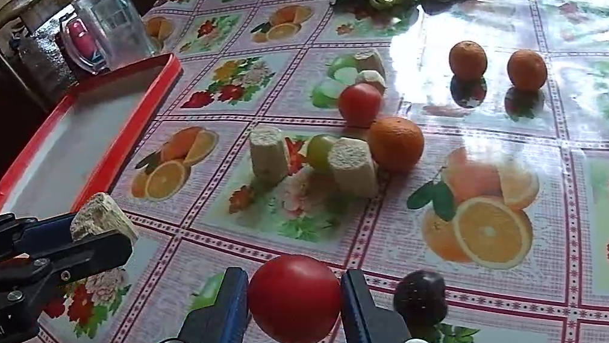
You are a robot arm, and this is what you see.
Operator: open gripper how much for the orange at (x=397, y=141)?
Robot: Maybe 0.035 metres.
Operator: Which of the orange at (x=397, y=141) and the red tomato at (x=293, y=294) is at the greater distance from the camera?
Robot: The orange is farther.
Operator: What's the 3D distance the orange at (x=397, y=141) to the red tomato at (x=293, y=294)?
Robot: Around 0.137 metres.
